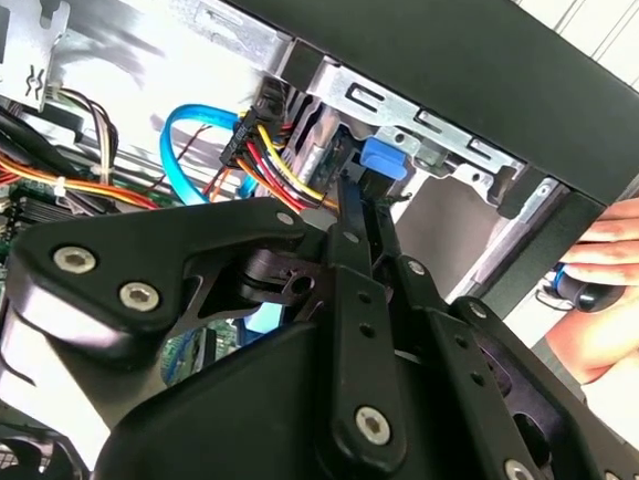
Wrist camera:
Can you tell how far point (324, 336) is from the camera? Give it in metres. 0.082 m
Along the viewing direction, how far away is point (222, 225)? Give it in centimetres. 9.7 cm
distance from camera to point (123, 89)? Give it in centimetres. 28.0 cm
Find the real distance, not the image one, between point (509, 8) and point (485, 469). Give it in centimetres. 11.7 cm
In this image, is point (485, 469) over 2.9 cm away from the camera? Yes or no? yes
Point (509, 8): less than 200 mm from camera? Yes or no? yes
